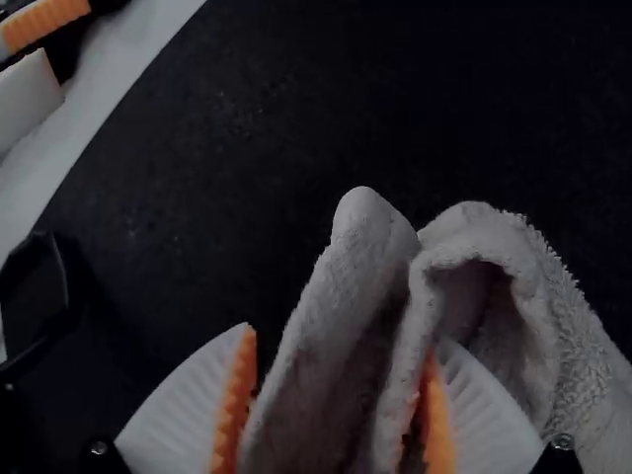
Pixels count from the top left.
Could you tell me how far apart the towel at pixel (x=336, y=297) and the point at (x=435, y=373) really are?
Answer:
3.1 centimeters
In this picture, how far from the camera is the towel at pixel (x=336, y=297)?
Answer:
13.3 centimeters
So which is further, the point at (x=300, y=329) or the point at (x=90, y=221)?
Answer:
the point at (x=90, y=221)
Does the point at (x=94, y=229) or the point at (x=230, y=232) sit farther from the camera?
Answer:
the point at (x=94, y=229)
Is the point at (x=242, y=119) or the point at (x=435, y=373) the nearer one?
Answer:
the point at (x=435, y=373)
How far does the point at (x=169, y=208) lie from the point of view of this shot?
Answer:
30.9 centimeters
